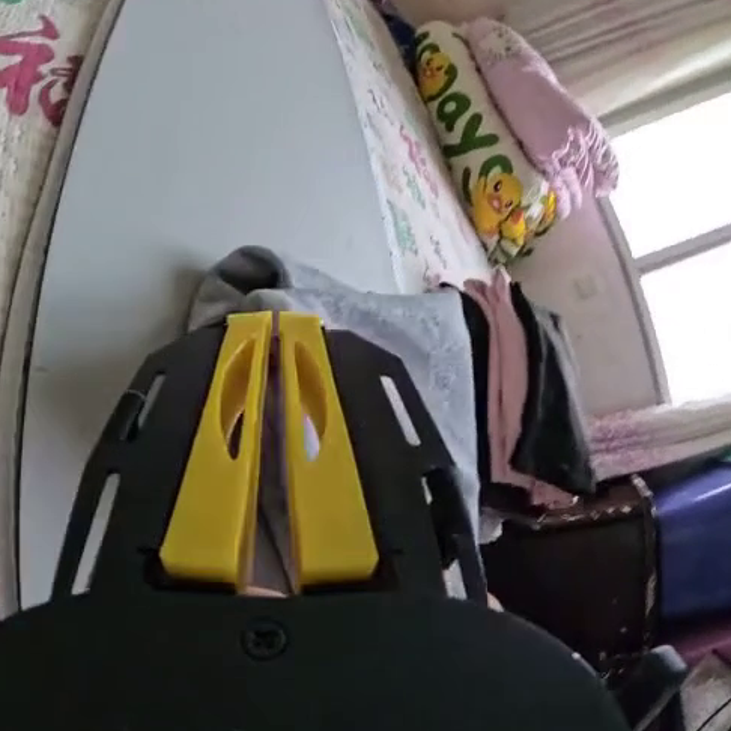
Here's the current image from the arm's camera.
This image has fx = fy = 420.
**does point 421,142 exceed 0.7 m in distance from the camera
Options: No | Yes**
Yes

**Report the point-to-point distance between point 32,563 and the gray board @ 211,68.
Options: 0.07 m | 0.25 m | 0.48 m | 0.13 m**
0.48 m

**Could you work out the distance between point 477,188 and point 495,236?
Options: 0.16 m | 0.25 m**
0.25 m

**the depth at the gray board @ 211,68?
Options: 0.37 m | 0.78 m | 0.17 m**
0.37 m

